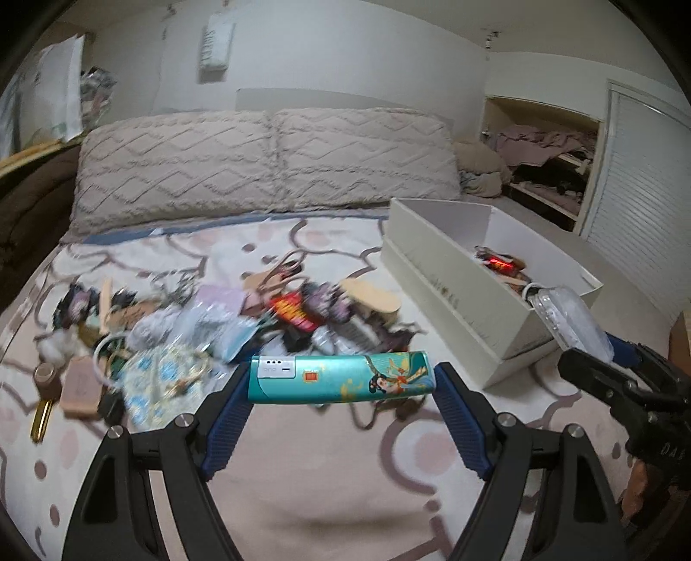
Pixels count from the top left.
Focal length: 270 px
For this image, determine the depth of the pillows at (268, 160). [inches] roughly 26.7 inches
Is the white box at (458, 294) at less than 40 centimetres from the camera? yes
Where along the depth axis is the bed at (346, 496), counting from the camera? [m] roughly 0.161 metres
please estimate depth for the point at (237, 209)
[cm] roughly 62.3 centimetres
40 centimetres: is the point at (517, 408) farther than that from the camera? no
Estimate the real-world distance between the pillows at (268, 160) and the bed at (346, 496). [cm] roughly 78.8 centimetres
